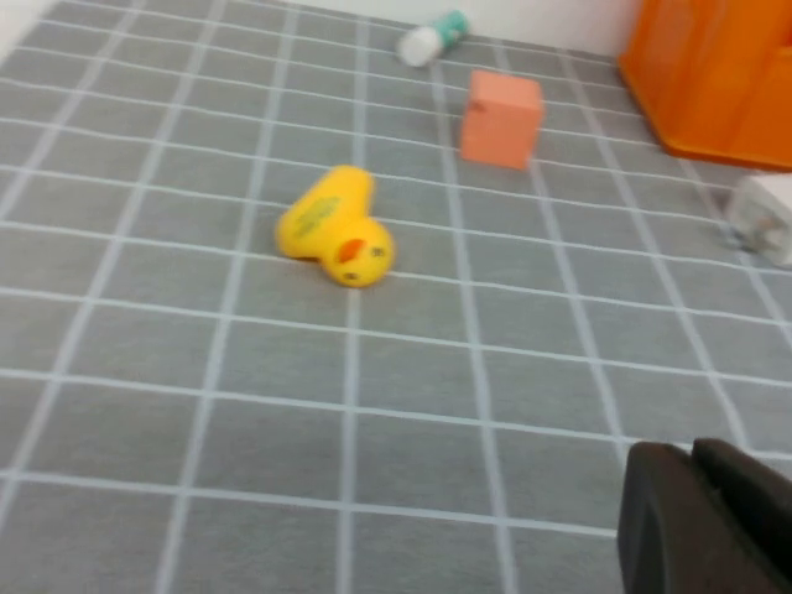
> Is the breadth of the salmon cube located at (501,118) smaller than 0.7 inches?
No
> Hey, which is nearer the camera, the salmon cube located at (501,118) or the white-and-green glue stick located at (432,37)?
salmon cube
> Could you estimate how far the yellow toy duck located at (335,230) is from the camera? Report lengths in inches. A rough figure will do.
11
